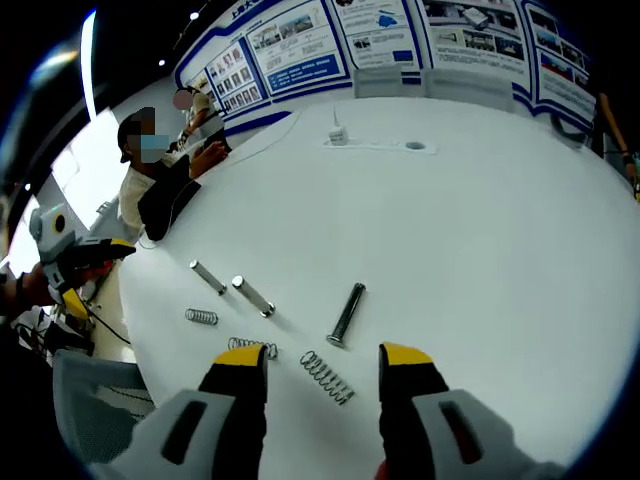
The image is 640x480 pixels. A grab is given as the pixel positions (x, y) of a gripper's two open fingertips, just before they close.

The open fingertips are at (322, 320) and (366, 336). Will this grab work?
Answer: Yes

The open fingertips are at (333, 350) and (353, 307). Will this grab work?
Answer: No

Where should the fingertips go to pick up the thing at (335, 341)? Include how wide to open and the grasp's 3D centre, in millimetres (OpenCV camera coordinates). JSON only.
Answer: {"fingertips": [[333, 310], [366, 319]], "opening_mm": 31, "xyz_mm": [23, 59, 180]}

